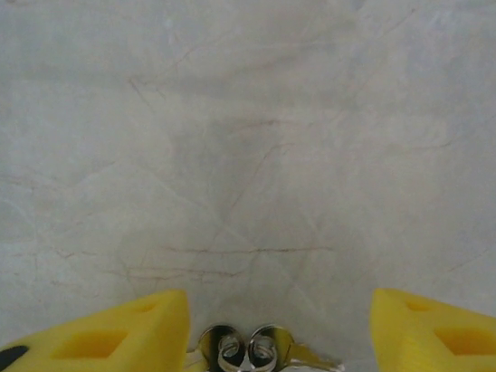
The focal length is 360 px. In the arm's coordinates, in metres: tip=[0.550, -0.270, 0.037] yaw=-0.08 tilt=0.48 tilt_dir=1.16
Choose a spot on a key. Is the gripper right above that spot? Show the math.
Key: pixel (259, 353)
Where the gripper would land: (273, 295)
Gap right in the picture ≈ -0.005 m
Gap up in the picture ≈ -0.016 m
Picture right, in the arm's axes = (cos(yaw), sin(yaw)) = (cos(-0.08), sin(-0.08)) = (0.997, -0.080)
Picture up, in the arm's axes = (-sin(yaw), cos(yaw)) = (0.080, 0.997)
Move = gap right * picture right + gap up * picture up = -0.005 * (0.997, -0.080) + (-0.016) * (0.080, 0.997) = (-0.006, -0.016) m
New position = tip + move = (0.550, -0.270) + (-0.006, -0.016) = (0.544, -0.286) m
Distance to move = sqrt((-0.006)^2 + (-0.016)^2) = 0.017 m
Lined up (within 0.02 m)? 0.017 < 0.02, so yes
